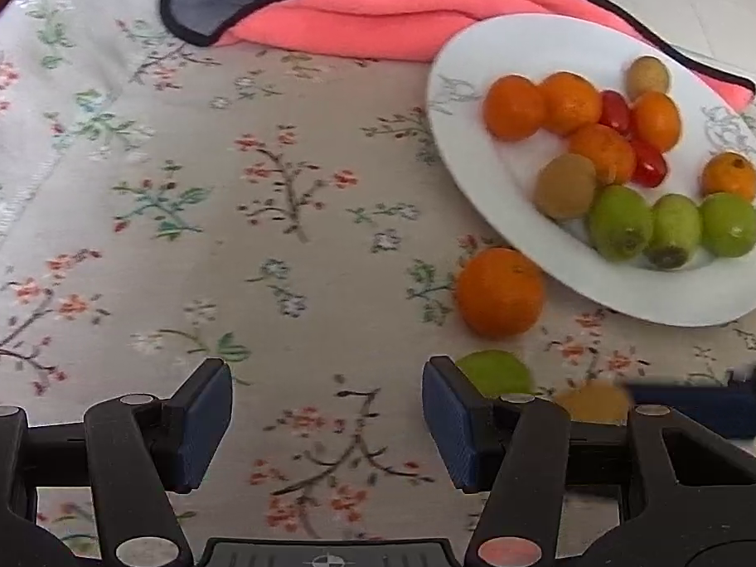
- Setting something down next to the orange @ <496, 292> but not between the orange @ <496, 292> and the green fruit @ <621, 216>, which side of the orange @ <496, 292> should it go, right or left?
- Left
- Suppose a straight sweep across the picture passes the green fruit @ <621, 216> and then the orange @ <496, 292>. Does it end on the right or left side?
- Left
